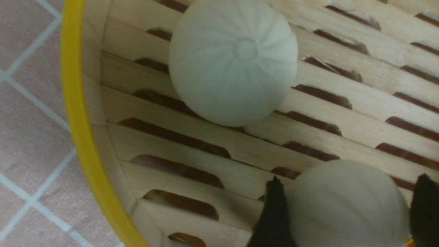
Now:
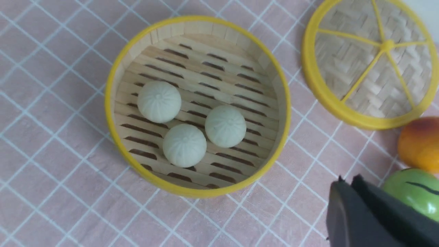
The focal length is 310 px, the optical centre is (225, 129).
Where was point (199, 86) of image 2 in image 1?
[327, 15]
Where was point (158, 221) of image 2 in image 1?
out of view
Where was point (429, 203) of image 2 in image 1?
out of view
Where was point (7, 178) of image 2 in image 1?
out of view
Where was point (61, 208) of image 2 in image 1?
out of view
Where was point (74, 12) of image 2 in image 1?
out of view
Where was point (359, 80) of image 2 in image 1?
out of view
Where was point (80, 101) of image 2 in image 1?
[12, 50]
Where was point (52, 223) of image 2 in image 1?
out of view
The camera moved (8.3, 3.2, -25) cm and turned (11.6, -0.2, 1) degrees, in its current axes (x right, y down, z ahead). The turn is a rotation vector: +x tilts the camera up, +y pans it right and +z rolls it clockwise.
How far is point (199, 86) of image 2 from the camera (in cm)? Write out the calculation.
Same point in image 1: (327, 15)
Lens distortion: small
Corrected for the turn = (327, 15) rotated by (-11.6, 0.2, -1) degrees = (322, 80)
Disparity in x = 322 - 199 = 123 px
Pixels from centre = 322 - 225 = 97 px
Depth = (focal length * move right - pixels from centre * move ahead) / disparity = (310 * 8.3 - 97 * (-25)) / 123 = (2573 - (-2425)) / 123 = 4998 / 123 = 40.6 cm
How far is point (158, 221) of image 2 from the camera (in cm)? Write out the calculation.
Same point in image 1: out of view, so can't triangulate
Depth by eye ~ 39.9 cm
